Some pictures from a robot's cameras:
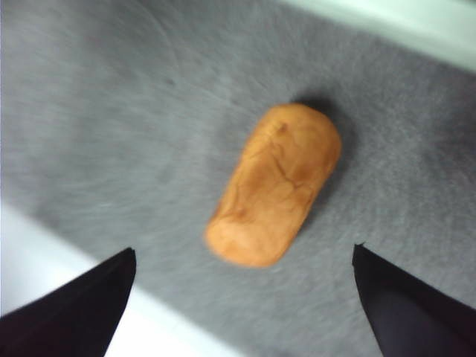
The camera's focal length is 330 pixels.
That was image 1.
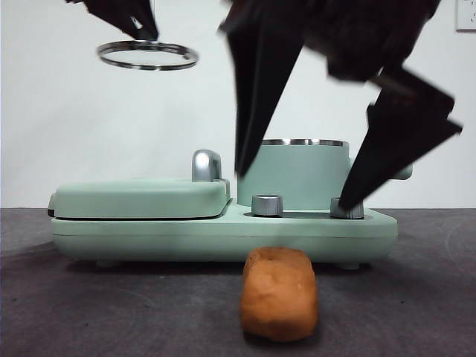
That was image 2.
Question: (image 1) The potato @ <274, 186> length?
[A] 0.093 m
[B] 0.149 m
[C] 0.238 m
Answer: [A]

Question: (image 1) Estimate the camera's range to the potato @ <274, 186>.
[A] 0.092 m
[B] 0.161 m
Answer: [B]

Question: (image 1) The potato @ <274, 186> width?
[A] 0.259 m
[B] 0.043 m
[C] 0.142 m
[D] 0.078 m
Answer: [B]

